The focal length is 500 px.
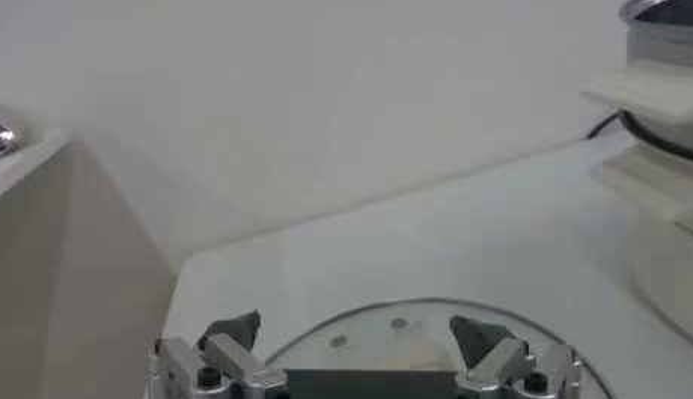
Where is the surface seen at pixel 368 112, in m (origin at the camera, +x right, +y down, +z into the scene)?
(0.027, -0.109, 0.623)

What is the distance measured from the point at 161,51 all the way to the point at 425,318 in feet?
1.353

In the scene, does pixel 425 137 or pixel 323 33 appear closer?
pixel 323 33

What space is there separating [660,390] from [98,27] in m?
0.618

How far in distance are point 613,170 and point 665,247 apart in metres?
0.071

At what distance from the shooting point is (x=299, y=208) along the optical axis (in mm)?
663

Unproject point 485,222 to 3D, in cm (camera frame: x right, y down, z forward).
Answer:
(15.5, 2.5, 55.2)

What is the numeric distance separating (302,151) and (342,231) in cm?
11.5

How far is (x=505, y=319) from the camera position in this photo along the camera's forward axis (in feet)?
1.361

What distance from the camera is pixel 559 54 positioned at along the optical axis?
624mm

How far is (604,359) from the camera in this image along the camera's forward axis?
0.358 metres

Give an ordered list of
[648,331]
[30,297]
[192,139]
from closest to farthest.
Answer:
1. [648,331]
2. [192,139]
3. [30,297]

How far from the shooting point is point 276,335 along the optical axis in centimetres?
46.8

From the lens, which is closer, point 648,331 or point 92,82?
point 648,331

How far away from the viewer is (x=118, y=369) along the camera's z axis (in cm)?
73.1

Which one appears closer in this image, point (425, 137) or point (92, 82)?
point (92, 82)

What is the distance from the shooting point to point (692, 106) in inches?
9.57

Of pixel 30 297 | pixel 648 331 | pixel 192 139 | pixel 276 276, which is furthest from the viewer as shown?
pixel 30 297

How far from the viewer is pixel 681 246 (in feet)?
1.077

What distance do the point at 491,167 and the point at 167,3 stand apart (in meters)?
0.444

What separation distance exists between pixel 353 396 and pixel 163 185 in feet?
1.769

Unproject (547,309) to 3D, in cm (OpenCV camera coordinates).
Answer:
(16.8, 9.2, 41.5)

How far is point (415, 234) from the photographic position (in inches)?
22.27
